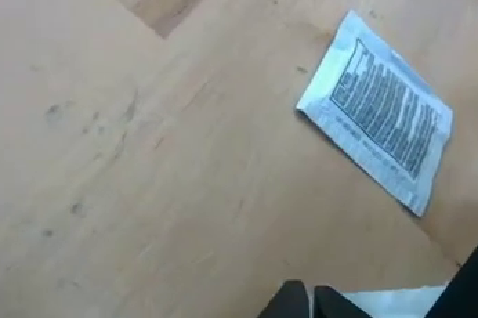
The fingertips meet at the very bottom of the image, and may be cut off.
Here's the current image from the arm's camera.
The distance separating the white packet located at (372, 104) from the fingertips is 3 in.
